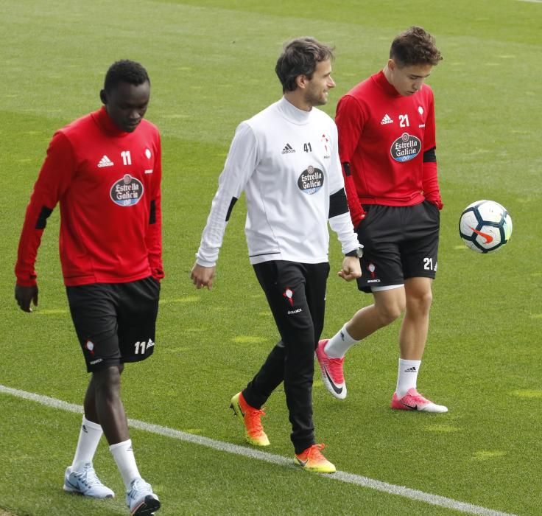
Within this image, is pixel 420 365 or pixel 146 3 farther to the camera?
pixel 146 3

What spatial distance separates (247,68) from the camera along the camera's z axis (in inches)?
1635

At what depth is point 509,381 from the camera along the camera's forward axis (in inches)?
619

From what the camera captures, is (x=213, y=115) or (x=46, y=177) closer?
(x=46, y=177)

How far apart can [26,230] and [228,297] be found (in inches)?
336

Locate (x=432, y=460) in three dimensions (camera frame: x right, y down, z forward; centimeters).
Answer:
(87, 108, 1305)

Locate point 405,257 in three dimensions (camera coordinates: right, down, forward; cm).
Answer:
(81, 0, 1471)

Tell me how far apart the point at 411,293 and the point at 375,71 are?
88.0 ft

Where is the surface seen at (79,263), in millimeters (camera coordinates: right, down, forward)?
(-888, 26, 11258)

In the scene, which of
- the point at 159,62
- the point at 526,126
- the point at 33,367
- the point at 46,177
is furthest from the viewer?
the point at 159,62

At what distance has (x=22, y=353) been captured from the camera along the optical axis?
16.5 m

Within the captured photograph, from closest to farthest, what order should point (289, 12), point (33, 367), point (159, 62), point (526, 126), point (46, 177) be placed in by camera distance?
point (46, 177) < point (33, 367) < point (526, 126) < point (159, 62) < point (289, 12)

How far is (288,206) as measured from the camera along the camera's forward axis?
40.7 feet

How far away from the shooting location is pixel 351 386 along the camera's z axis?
1562cm

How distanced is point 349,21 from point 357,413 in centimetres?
3973

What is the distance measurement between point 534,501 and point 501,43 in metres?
37.0

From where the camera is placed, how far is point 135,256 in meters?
11.5

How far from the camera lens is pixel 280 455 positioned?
1313 cm

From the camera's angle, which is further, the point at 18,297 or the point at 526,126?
the point at 526,126

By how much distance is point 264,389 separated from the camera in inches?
531

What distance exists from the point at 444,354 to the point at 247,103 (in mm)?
19211

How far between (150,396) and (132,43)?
3097 centimetres

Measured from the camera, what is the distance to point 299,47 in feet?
40.4
